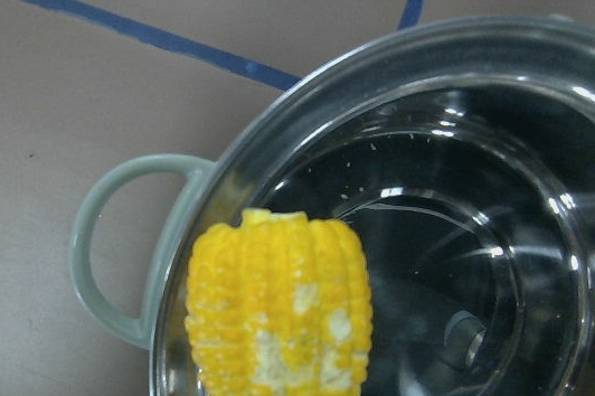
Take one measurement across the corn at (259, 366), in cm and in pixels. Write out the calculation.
Real size ≈ 4.3 cm
Opposite edges: (197, 365), (364, 370)
Apparent size = sqrt((364 - 197)^2 + (370 - 365)^2) = 167 px
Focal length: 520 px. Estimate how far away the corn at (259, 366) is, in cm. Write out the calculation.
Distance = focal length * real size / apparent size = 520 * 4.3 / 167 = 13.4 cm
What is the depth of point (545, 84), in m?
0.19
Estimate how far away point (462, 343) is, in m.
0.29
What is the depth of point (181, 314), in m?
0.18
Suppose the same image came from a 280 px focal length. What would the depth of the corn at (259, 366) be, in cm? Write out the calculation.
Distance = focal length * real size / apparent size = 280 * 4.3 / 167 = 7.2 cm
